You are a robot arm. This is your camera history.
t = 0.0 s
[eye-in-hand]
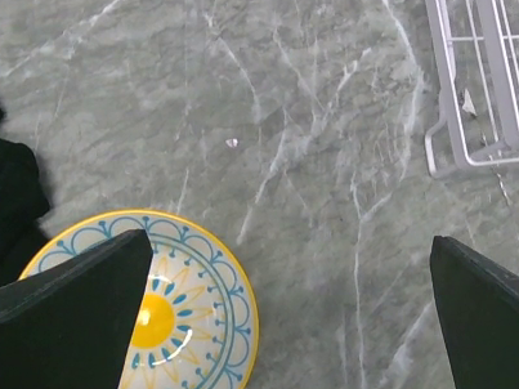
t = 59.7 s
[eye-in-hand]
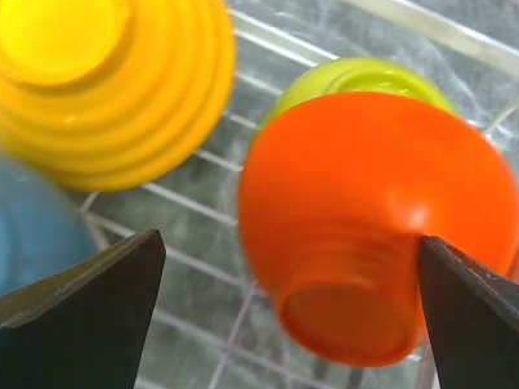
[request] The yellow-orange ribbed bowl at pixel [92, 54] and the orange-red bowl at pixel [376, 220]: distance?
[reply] 12.2 cm
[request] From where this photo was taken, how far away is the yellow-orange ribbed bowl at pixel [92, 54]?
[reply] 19.4 cm
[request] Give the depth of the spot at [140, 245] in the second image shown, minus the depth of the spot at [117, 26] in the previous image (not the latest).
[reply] -20.7 cm
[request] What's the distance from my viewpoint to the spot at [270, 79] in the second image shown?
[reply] 33.4 cm
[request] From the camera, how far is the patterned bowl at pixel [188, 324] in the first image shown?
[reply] 30.5 cm
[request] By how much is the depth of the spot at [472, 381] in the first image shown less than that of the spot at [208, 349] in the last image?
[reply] 14.9 cm
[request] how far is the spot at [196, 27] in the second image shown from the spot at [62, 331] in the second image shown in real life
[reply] 15.6 cm
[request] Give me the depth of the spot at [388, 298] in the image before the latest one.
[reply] 33.0 cm
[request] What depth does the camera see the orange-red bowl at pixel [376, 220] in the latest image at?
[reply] 15.5 cm
